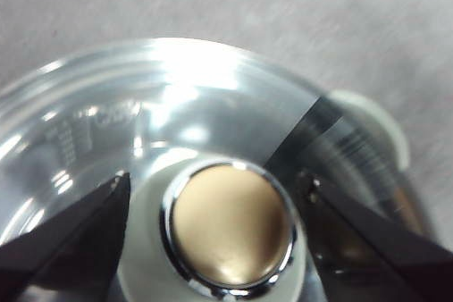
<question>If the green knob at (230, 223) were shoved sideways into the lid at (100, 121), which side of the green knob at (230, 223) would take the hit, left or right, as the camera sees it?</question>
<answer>left</answer>
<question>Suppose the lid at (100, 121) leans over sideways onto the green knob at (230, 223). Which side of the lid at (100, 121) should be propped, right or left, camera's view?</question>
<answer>right</answer>
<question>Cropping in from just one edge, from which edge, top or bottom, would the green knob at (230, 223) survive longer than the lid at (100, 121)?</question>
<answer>top</answer>
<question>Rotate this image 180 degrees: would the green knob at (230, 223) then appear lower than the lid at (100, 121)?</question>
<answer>no</answer>
